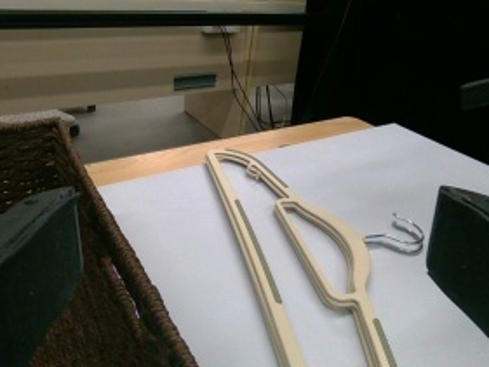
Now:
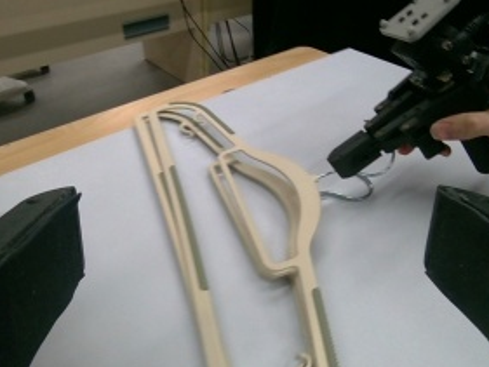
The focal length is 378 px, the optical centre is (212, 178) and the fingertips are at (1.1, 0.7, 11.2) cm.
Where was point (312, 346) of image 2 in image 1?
[379, 364]
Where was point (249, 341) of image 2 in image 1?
[320, 354]
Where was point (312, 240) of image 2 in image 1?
[367, 281]
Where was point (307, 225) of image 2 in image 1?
[361, 267]
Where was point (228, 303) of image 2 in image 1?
[300, 320]
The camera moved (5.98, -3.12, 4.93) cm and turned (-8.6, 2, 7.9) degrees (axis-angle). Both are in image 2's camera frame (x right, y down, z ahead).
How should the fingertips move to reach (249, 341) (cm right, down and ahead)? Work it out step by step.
Same point in image 1: (320, 354)
Lens distortion: small
With the camera's turn undone = (320, 354) rotated by (8.6, -2, -7.9) degrees = (319, 274)
Parallax in x = 319 - 249 = 70 px
Pixels from centre = 319 - 212 = 107 px
Depth = (focal length * move right - pixels from centre * move ahead) / parallax = (378 * 5.98 - 107 * 4.93) / 70 = (2260.44 - 527.51) / 70 = 1732.93 / 70 = 24.8 cm
Right of the camera ~ 2.4 cm
Down from the camera ~ 10.8 cm
Offset = (right, down, depth) - fingertips = (2.4, 10.8, 24.8) - (1.1, 0.7, 11.2) = (1.3, 10.1, 13.6) cm
Between the fingers? no
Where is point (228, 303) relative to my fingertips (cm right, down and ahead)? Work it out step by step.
Same point in image 1: (300, 320)
Lens distortion: small
With the camera's turn undone = (300, 320) rotated by (8.6, -2, -7.9) degrees = (297, 246)
Parallax in x = 297 - 228 = 69 px
Pixels from centre = 297 - 212 = 85 px
Depth = (focal length * move right - pixels from centre * move ahead) / parallax = (378 * 5.98 - 85 * 4.93) / 69 = (2260.44 - 419.05) / 69 = 1841.39 / 69 = 26.7 cm
Right of the camera = (x - centre x) * depth / focal length = (228 - 212) * 26.7 / 378 = 1.1 cm
Down from the camera = (y - centre y) * depth / focal length = (303 - 178) * 26.7 / 378 = 8.8 cm
Offset = (right, down, depth) - fingertips = (1.1, 8.8, 26.7) - (1.1, 0.7, 11.2) = (0.0, 8.1, 15.5) cm
Between the fingers? no
